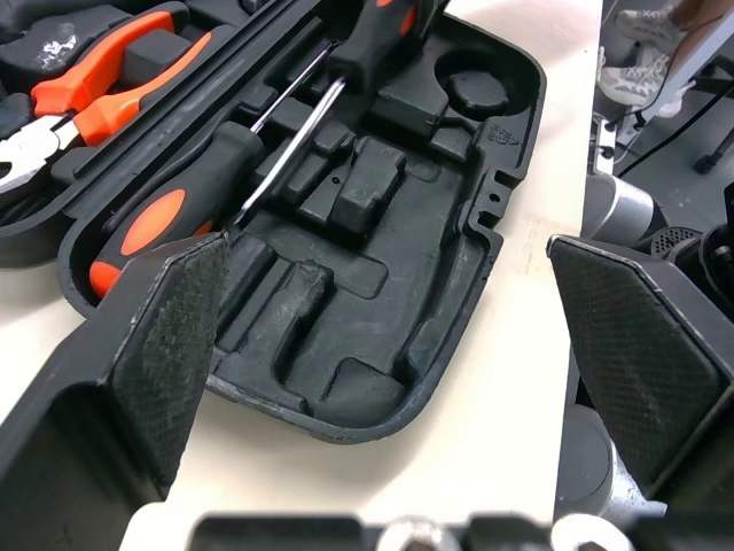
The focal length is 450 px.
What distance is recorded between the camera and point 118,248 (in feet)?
0.519

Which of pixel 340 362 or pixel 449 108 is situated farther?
pixel 449 108

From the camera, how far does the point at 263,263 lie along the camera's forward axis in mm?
186

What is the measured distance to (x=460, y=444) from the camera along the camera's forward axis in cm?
18.0

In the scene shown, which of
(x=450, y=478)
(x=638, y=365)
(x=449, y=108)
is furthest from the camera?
(x=449, y=108)

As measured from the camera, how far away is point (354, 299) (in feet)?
0.633

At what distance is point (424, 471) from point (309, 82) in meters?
0.194

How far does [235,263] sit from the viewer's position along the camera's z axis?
182 mm

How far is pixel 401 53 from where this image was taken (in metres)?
0.245

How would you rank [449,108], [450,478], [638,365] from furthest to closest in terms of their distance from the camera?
[449,108] → [450,478] → [638,365]

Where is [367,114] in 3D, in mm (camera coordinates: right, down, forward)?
(0, -85, 238)

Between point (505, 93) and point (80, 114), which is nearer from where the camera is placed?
point (80, 114)

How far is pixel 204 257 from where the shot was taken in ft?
0.280

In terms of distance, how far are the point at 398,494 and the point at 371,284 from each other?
0.084m

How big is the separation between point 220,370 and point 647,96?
1.615 metres

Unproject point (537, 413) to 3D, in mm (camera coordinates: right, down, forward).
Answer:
(73, 60, 192)

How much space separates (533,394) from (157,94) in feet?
0.699

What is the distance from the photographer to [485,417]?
0.188 meters

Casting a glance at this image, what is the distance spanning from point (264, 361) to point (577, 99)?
0.314 meters

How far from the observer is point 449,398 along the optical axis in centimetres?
19.0

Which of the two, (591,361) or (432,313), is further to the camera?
(432,313)

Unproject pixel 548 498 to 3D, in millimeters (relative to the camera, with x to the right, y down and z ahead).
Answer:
(71, 88, 174)

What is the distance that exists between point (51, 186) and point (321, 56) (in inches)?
5.74
